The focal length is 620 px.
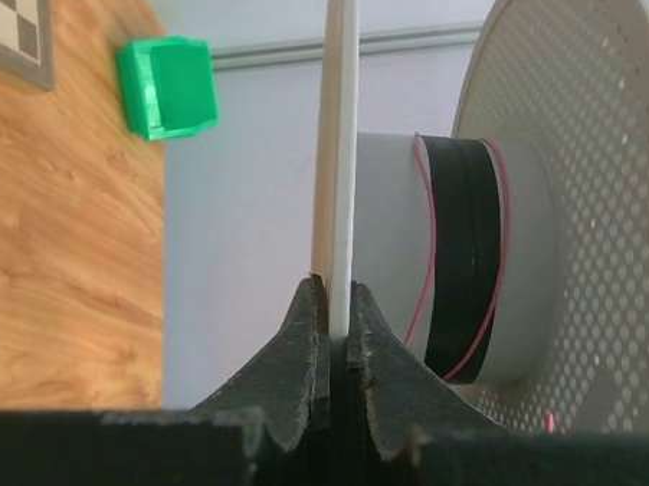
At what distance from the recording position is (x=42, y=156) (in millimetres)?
575

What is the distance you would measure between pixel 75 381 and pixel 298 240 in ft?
1.377

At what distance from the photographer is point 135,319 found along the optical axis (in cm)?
76.0

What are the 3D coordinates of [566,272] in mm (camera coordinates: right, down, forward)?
(62, 8, 157)

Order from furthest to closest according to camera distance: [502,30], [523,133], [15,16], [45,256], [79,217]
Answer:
[79,217] → [45,256] → [15,16] → [502,30] → [523,133]

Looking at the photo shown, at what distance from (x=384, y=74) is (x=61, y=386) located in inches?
26.82

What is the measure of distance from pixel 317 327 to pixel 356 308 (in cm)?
1.3

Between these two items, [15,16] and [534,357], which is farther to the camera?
[15,16]

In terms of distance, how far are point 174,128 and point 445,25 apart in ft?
1.564

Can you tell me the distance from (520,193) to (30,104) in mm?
519

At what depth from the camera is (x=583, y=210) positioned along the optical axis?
15.0 centimetres

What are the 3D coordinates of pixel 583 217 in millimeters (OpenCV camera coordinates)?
(63, -6, 149)

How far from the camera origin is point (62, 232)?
600mm

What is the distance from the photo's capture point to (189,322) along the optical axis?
93.3cm

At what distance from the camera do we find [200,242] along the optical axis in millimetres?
963

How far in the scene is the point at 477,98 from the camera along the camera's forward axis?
234mm

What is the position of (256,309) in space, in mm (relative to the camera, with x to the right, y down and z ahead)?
(-99, 98, 927)

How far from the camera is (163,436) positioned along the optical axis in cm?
3.3

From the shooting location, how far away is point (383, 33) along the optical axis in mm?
993

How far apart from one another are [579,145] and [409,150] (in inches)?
1.80

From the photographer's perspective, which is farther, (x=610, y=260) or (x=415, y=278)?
(x=415, y=278)

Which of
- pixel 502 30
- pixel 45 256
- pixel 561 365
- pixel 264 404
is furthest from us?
pixel 45 256

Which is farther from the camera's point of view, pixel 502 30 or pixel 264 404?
pixel 502 30
